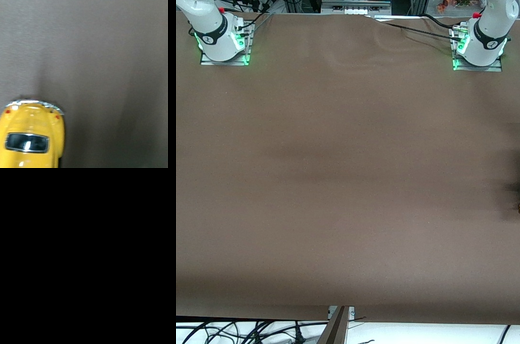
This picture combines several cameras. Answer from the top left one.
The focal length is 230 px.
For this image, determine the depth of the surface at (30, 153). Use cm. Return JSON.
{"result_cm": 12.8}
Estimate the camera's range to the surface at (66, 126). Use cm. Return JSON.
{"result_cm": 16.3}
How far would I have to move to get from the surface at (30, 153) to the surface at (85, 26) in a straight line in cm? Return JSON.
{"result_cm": 9.3}
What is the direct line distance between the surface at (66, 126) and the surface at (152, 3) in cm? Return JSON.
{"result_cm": 10.8}
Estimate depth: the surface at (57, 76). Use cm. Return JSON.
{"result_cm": 16.1}
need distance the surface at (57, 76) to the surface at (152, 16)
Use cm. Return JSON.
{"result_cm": 8.1}
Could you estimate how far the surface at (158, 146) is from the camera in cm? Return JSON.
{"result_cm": 17.3}
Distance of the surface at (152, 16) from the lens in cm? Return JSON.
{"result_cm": 16.7}
